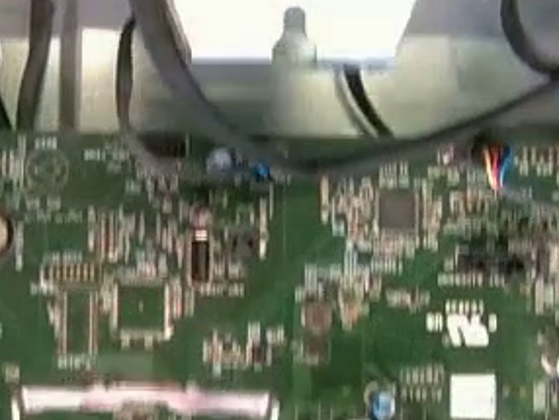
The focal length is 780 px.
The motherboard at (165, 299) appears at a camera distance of 8.9 in.
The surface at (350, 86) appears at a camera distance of 9.4 in.
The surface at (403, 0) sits 5.9 in from the camera.
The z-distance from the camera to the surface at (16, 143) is 8.6 in.
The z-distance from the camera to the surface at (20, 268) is 8.7 in.
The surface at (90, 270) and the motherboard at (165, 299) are 0.9 in apart.
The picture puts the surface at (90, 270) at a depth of 8.8 in.
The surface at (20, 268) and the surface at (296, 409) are 3.5 in apart.
